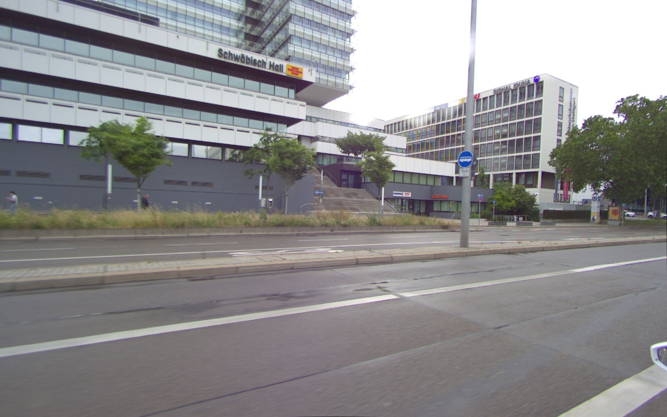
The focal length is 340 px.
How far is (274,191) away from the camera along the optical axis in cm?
4277

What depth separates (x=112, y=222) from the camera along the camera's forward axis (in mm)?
16743

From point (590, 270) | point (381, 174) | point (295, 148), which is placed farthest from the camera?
point (381, 174)

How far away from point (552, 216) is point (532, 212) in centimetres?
880

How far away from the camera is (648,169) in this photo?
4302cm

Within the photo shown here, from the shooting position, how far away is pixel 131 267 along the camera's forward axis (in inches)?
267

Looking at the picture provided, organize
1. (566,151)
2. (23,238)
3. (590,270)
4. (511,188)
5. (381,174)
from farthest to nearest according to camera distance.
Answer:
(511,188), (566,151), (381,174), (23,238), (590,270)

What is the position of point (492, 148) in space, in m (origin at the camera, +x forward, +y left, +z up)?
(75.09, -34.32, 13.28)

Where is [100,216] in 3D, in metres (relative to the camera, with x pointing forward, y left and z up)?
(16.81, 11.56, -0.25)

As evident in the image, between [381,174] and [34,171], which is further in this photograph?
[34,171]

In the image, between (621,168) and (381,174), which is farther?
(621,168)

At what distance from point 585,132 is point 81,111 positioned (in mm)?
60271

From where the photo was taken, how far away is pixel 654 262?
10177 mm

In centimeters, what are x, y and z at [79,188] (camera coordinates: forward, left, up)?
(3271, 2456, 204)

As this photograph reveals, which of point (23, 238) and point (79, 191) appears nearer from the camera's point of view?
point (23, 238)

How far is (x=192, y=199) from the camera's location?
125 ft

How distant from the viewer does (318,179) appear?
56987 mm

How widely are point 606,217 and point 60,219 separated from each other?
61.0 m

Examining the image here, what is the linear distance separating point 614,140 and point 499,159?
1198 inches

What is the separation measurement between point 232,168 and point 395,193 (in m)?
26.4

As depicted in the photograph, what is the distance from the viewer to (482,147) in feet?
254

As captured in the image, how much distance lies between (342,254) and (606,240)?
1549 centimetres

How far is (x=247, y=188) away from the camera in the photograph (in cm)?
4112
